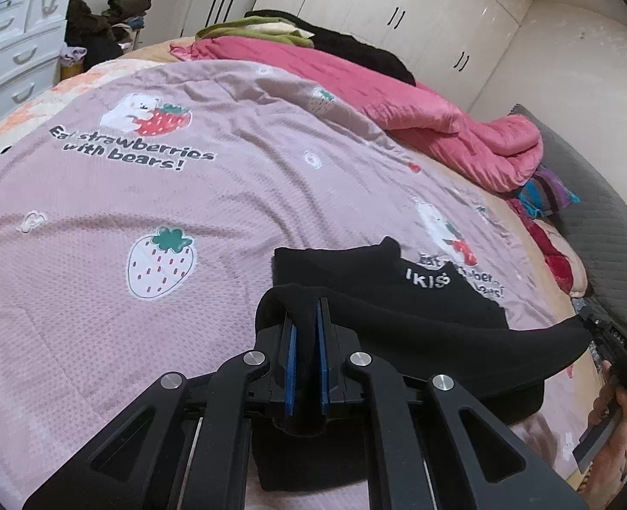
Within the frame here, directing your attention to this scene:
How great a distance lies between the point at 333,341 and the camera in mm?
88

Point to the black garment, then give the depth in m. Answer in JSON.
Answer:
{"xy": [431, 279], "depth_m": 0.347}

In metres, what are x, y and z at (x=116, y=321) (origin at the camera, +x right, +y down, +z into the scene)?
(-0.146, 0.052, 0.154)

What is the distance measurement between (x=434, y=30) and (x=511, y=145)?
62.25 inches

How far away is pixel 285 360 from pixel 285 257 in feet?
0.594

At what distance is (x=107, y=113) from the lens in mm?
277

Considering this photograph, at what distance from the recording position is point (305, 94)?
47.8 centimetres

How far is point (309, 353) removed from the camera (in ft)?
0.310

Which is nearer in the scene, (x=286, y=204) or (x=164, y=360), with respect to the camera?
(x=164, y=360)

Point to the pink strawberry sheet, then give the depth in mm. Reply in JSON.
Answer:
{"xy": [133, 154], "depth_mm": 257}

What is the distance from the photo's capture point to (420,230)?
0.438m

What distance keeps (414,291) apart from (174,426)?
31.6 cm

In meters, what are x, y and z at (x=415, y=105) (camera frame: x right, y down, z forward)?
(0.319, -0.456, 0.685)

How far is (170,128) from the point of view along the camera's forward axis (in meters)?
0.314

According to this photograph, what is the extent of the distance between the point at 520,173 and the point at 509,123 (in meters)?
0.358

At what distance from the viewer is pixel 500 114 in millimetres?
1825

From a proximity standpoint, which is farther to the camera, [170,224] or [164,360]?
[170,224]

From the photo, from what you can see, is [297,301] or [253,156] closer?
[297,301]

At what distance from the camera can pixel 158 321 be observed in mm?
172
